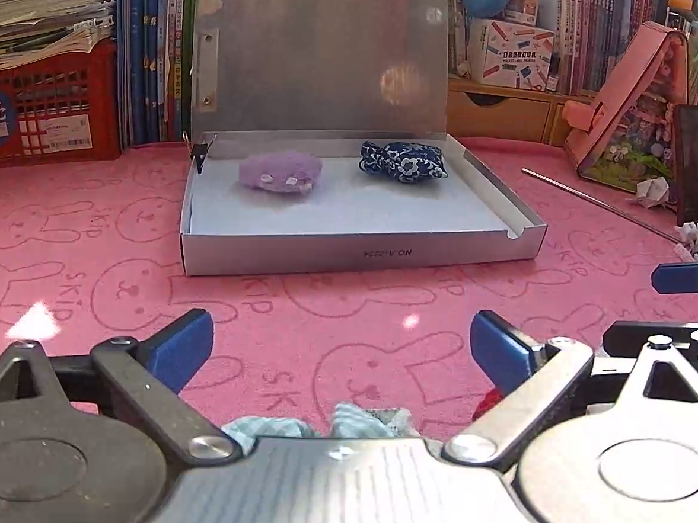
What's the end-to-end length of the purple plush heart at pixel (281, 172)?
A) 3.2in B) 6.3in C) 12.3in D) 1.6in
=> A
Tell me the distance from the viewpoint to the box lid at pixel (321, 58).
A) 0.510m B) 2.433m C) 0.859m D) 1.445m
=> A
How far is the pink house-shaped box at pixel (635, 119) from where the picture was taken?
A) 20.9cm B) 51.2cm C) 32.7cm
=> B
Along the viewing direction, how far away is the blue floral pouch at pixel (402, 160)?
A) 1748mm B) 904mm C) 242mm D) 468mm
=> D
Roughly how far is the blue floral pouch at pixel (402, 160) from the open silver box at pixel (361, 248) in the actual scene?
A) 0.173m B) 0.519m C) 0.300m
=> A
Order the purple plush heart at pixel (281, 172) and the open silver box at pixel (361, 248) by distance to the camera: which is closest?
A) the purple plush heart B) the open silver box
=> B
